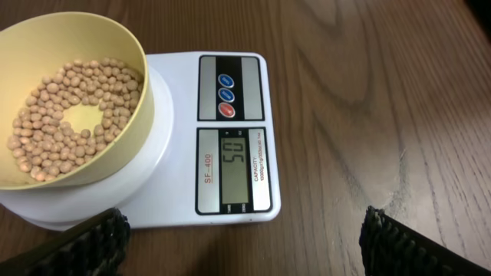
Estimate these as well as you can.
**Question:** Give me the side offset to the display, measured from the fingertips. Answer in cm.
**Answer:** The left/right gap between the gripper fingers and the display measures 0.9 cm left.

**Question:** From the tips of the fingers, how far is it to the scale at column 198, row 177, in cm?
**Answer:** Measured at the fingertips, my distance to the scale is 9.8 cm.

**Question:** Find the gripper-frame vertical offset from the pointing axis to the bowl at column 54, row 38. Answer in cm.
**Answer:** The gripper's vertical error to the bowl at column 54, row 38, expressed in its own frame, is 5.9 cm up.

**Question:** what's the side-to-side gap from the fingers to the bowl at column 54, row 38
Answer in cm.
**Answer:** Laterally, the bowl lies away from the gripper tips by 13.8 cm left.

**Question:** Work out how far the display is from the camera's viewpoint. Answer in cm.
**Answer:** The display is at a depth of 18.5 cm.

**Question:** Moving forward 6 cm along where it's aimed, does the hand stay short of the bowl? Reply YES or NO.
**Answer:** YES.

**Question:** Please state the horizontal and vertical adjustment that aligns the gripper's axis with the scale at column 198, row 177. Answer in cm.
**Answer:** Aligning the claw with the scale at column 198, row 177 in gripper coordinates takes 3.6 cm left and 3.6 cm down.

